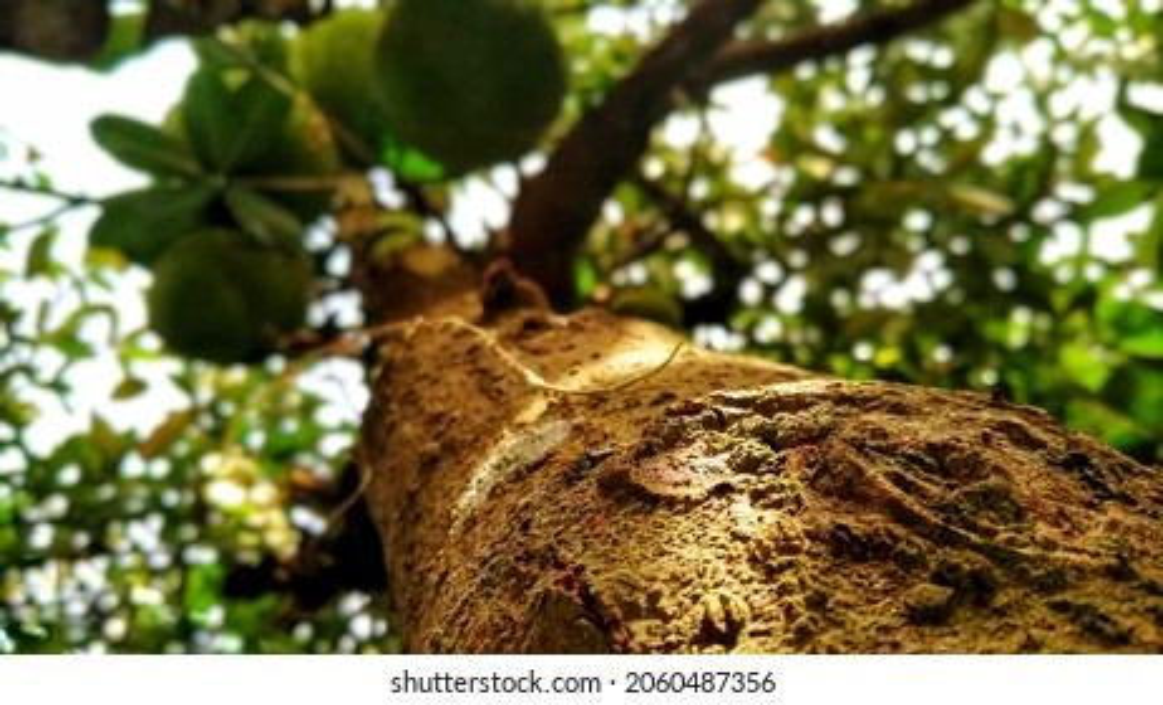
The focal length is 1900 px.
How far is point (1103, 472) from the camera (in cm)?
120.3
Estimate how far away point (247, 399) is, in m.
2.38
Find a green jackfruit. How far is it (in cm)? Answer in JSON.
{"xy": [227, 295], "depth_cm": 193.5}
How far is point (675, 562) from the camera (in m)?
1.16
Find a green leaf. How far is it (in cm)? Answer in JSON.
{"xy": [149, 220], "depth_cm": 192.6}
